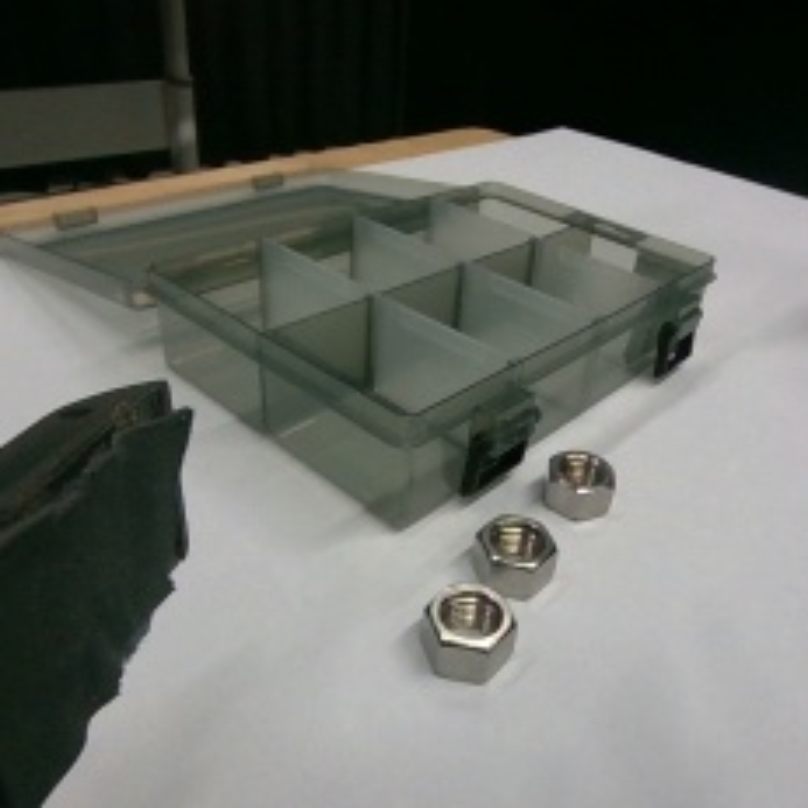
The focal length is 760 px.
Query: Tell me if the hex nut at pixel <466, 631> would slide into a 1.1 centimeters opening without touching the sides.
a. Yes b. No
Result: b.
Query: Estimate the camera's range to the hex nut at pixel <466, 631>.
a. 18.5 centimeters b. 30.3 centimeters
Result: a.
